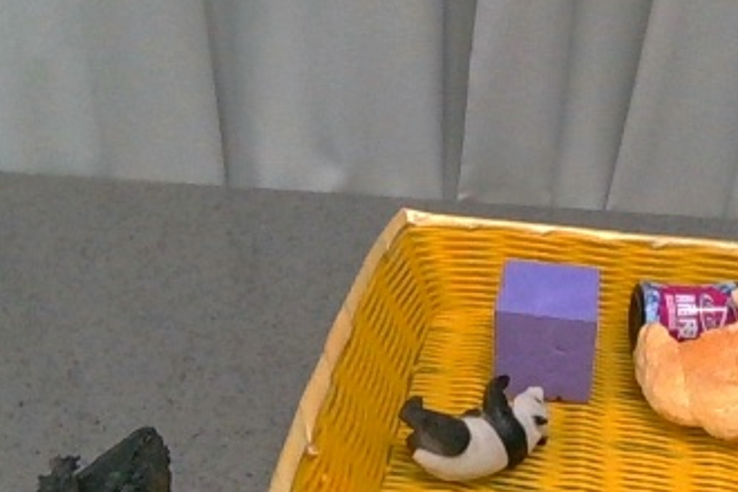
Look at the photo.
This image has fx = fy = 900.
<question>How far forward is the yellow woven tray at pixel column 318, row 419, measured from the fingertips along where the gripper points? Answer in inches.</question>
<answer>Around 9.9 in forward.</answer>
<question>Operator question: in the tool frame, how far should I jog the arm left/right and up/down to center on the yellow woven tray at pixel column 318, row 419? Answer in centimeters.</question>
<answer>It's 7.1 cm to the left and 18.8 cm down.</answer>
